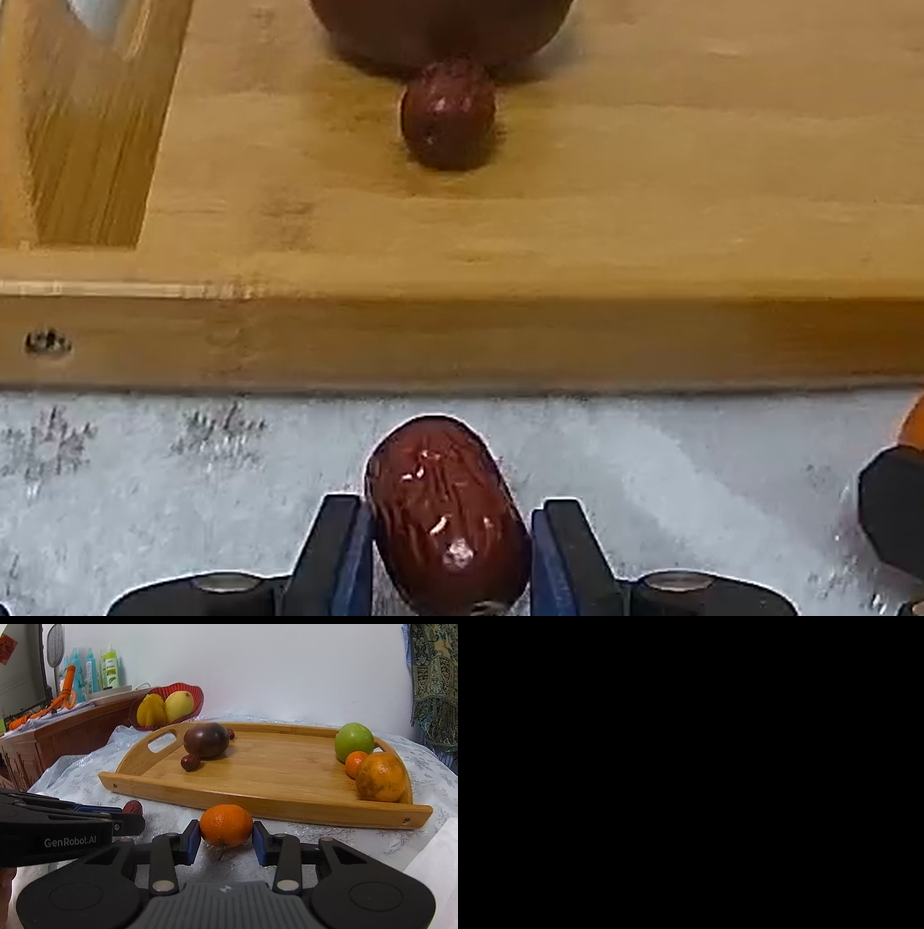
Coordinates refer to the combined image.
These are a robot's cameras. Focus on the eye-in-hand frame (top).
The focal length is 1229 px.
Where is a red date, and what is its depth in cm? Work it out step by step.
Location: (450, 117)
Edge pixels: (448, 63), (448, 171)
Size in pixels = 171 - 63 = 108 px
Actual size ~ 2.3 cm
Depth = focal length * actual size / size in pixels = 1229 * 2.3 / 108 = 26.2 cm
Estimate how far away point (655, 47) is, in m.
0.321
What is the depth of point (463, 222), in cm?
24.8
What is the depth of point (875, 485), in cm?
18.1
